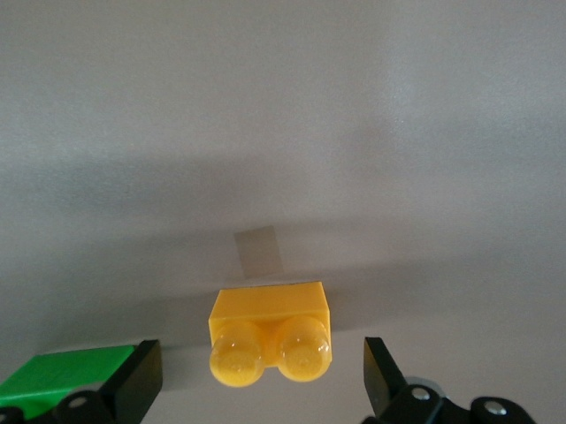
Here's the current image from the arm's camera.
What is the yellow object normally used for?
Building toy structures

Estimate depth: pixel x=546, y=149.
20.5 centimetres.

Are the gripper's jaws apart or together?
Apart, so it's open

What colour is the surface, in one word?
Grey

